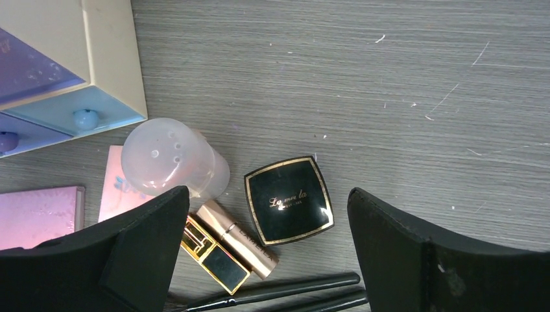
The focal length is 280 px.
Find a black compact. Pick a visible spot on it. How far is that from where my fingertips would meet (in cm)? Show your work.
Where the fingertips would meet: pixel (265, 193), depth ≈ 14.9 cm
Black compact: pixel (287, 193), depth ≈ 23.1 cm
Forward = object depth − fingertip depth = 23.1 − 14.9 = 8.2 cm
Right of the fingertips ≈ 1.6 cm
Down from the fingertips ≈ 1.0 cm
Distance = √(forward² + right² + down²) = √(8.2² + 1.6² + 1.0²) = 8.4 cm
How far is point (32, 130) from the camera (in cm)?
24.5
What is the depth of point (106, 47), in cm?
22.6
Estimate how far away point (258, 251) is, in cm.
22.8
